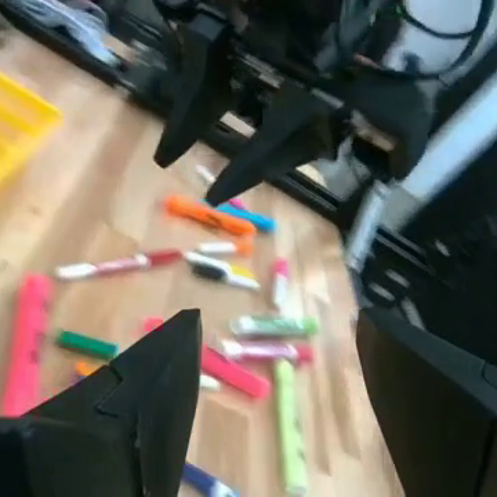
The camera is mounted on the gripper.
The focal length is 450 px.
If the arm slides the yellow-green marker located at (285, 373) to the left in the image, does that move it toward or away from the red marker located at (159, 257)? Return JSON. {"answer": "toward"}
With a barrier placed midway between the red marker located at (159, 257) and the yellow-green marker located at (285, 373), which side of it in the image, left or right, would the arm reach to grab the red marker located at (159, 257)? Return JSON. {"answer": "left"}
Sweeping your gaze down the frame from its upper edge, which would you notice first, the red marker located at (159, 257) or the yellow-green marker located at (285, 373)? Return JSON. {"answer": "the red marker"}
